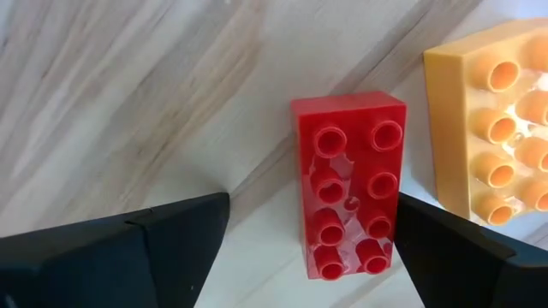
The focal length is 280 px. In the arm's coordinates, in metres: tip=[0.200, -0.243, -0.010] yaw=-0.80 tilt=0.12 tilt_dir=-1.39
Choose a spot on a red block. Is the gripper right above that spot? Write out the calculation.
Red block: pixel (351, 185)
Spot straight below the gripper: (302, 204)
Gap right in the picture ≈ 0.012 m
Gap up in the picture ≈ 0.017 m
Picture right, in the arm's axes = (cos(yaw), sin(yaw)) = (cos(-0.80), sin(-0.80)) = (0.697, -0.717)
Picture up, in the arm's axes = (-sin(yaw), cos(yaw)) = (0.717, 0.697)
Move = gap right · picture right + gap up · picture up = 0.012 · (0.697, -0.717) + 0.017 · (0.717, 0.697) = (0.021, 0.003) m
Target = tip + move = (0.200, -0.243) + (0.021, 0.003) = (0.221, -0.240) m
Length of the move = √(0.021² + 0.003²) = 0.021 m
Lined up (within 0.02 m)? 0.021 ≥ 0.02, so no
